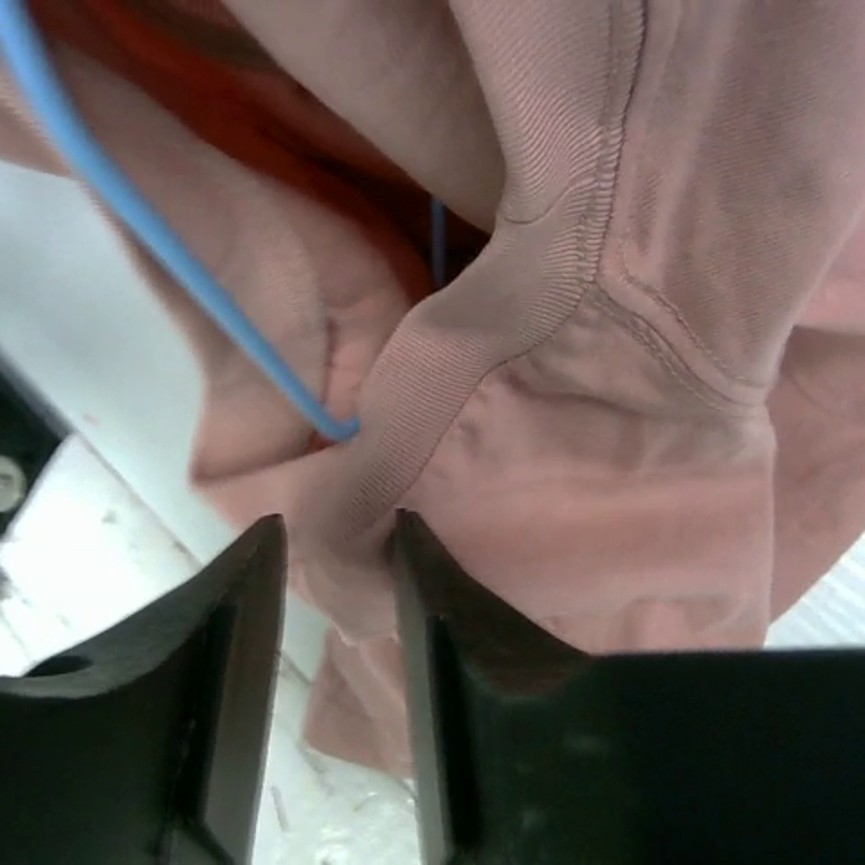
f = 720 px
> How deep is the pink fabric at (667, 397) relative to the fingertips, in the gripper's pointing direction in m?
0.014 meters
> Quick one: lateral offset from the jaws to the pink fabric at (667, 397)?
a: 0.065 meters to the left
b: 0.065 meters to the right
b
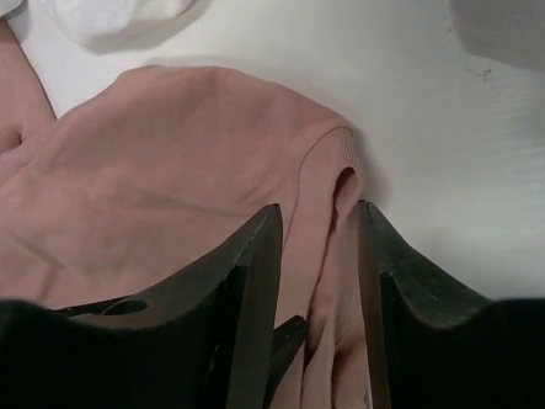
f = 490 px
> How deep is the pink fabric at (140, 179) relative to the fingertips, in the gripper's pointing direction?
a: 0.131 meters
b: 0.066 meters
b
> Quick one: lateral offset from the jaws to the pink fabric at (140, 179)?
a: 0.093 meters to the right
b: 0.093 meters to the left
b
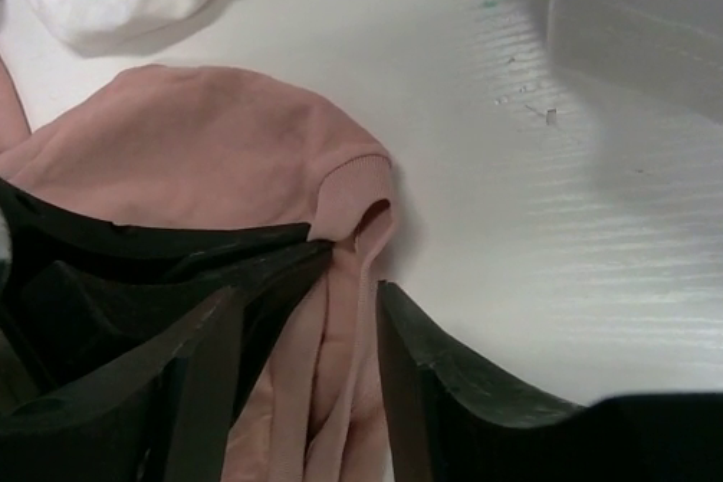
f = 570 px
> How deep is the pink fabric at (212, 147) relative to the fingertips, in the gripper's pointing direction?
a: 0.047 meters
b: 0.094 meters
b
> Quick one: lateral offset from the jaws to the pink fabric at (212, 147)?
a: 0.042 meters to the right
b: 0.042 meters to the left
b
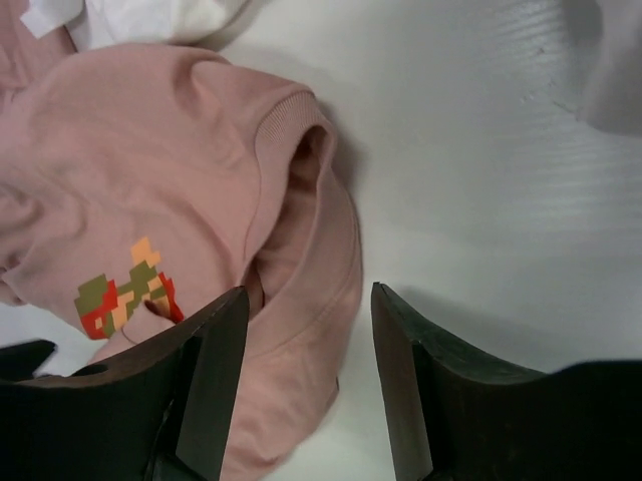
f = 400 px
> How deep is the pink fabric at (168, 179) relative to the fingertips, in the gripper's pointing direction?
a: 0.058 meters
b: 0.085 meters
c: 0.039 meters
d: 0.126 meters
b
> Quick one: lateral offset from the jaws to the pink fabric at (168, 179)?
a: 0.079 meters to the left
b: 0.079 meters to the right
a
